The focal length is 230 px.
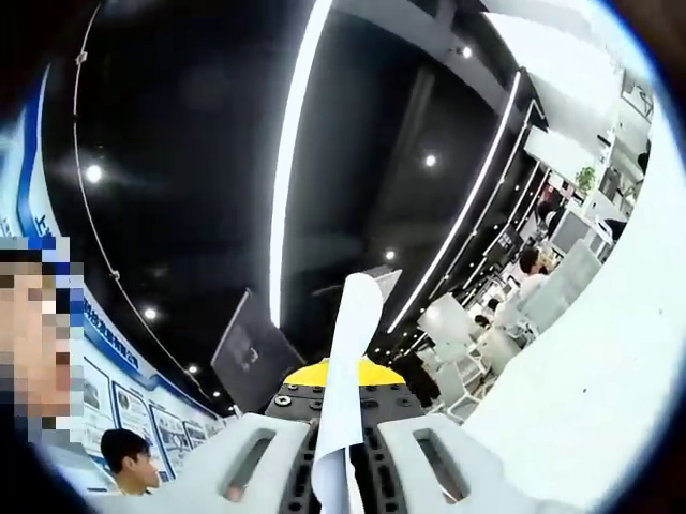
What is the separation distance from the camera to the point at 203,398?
11.474ft

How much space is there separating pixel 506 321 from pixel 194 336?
480.2 cm

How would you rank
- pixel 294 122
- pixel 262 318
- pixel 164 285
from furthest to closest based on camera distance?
1. pixel 164 285
2. pixel 294 122
3. pixel 262 318

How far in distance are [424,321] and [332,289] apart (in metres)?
3.810

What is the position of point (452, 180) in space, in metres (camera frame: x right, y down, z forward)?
(1.769, -1.290, 3.192)

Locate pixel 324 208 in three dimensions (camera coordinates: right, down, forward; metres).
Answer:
(-0.222, -0.598, 2.560)

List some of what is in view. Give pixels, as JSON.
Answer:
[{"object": "sheet", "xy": [348, 364]}, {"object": "person", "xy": [123, 456]}]

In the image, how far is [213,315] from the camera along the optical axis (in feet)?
8.946

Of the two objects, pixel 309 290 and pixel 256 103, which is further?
pixel 309 290

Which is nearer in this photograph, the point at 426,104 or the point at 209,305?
the point at 426,104

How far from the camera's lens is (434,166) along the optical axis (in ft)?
9.317

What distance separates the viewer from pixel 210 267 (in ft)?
7.530

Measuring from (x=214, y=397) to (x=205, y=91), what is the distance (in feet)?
19.129

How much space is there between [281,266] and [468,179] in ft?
11.045

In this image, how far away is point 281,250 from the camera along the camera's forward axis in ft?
6.934

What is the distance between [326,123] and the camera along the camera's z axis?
73.63 inches

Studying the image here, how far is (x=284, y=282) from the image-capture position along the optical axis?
3019mm

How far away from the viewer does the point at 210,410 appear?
3.566m
